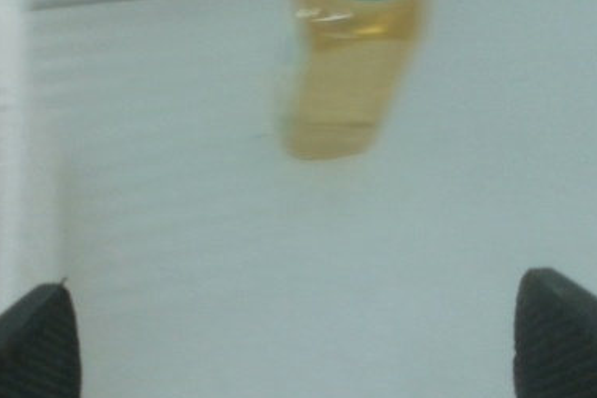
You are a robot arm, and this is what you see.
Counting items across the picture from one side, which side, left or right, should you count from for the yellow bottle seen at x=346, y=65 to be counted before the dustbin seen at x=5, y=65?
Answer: Right.
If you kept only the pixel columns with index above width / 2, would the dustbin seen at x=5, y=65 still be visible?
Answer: No.
